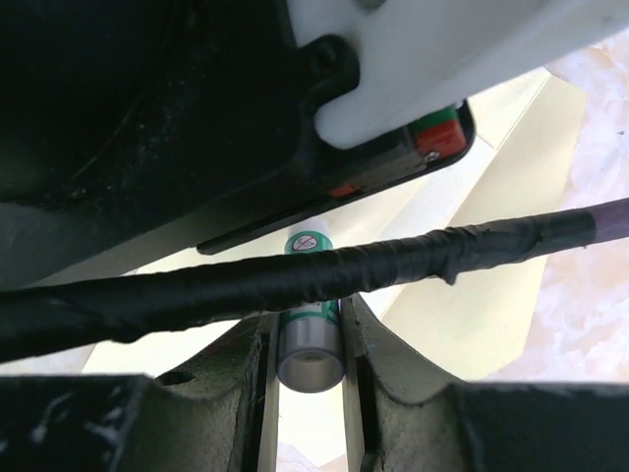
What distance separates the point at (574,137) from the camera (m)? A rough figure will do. 0.20 m
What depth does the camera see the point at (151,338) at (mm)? 189 mm
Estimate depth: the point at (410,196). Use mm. 190 mm
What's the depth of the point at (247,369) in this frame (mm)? 80 mm
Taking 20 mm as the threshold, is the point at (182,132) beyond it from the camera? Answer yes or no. yes
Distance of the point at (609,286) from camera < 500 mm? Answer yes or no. yes
